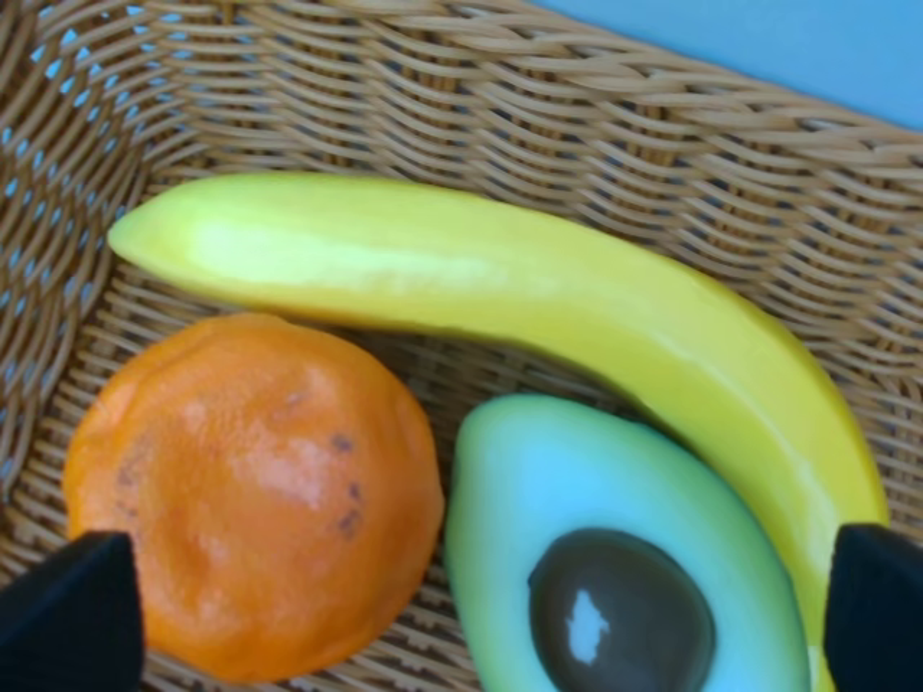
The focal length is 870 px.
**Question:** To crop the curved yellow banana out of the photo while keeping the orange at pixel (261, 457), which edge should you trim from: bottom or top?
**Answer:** top

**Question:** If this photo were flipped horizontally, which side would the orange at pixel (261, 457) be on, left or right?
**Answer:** right

